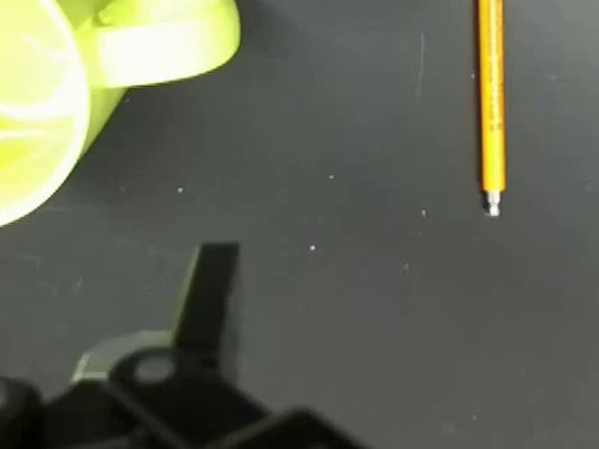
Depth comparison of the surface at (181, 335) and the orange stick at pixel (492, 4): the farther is the orange stick at pixel (492, 4).
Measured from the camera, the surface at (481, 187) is 36.0cm away.
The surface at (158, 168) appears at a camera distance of 36.1cm.
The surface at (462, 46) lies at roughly 33.8cm from the camera.
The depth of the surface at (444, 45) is 33.8cm.
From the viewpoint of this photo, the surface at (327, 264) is 37.6cm away.
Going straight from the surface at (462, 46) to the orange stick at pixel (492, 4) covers 1.9cm.
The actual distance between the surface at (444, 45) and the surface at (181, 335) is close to 23.5cm.
